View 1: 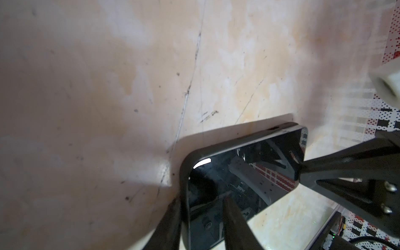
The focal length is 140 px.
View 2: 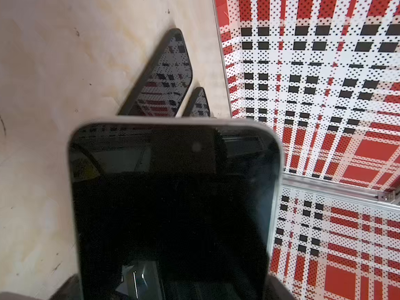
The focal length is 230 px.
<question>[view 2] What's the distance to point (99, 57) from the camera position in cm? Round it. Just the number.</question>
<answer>18</answer>
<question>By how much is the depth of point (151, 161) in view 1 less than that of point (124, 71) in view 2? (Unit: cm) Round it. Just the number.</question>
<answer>12</answer>
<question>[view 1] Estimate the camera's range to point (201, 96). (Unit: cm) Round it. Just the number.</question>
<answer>9</answer>
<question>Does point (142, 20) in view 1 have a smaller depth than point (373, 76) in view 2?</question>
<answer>Yes</answer>
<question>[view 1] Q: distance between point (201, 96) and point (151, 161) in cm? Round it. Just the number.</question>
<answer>5</answer>
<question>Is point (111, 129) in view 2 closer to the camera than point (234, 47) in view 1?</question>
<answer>Yes</answer>
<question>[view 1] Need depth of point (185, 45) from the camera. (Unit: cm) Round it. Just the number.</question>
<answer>8</answer>
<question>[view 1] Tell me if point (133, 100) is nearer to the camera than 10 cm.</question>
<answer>Yes</answer>
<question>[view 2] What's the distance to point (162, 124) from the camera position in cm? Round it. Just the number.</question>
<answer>8</answer>
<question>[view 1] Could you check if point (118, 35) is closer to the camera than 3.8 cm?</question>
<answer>No</answer>
